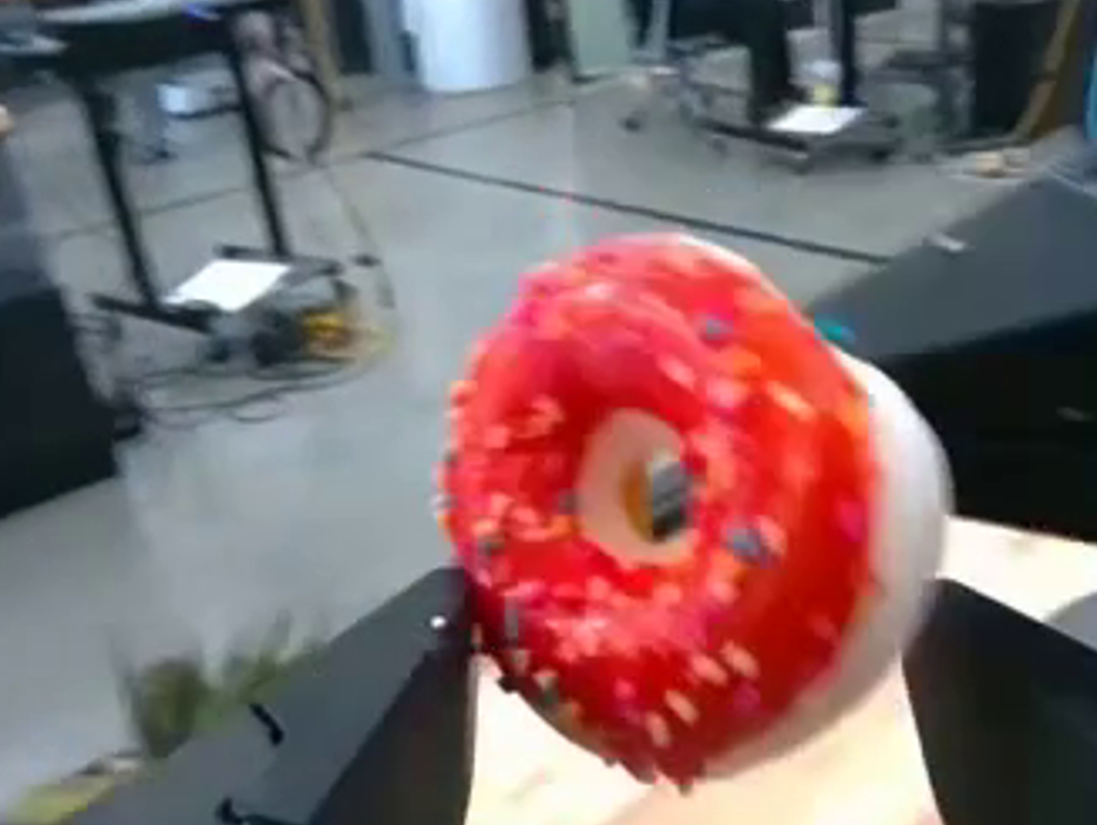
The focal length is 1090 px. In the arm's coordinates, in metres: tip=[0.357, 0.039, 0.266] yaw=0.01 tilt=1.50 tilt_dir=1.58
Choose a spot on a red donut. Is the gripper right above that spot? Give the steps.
Red donut: pixel (667, 503)
Where the gripper would land: (709, 622)
Gap right in the picture ≈ -0.005 m
Gap up in the picture ≈ -0.007 m, after correcting for the viewing angle (in raw pixels, the point is above the landing spot)
Picture right, in the arm's axes = (cos(yaw), sin(yaw)) = (cos(0.01), sin(0.01)) = (1.000, 0.010)
Picture up, in the arm's axes = (-sin(yaw), cos(yaw)) = (-0.010, 1.000)
Move = gap right * picture right + gap up * picture up = -0.005 * (1.000, 0.010) + (-0.007) * (-0.010, 1.000) = (-0.005, -0.007) m
New position = tip + move = (0.357, 0.039) + (-0.005, -0.007) = (0.352, 0.032) m
Distance to move = sqrt((-0.005)^2 + (-0.007)^2) = 0.009 m
Lined up (within 0.02 m)? 0.009 < 0.02, so yes
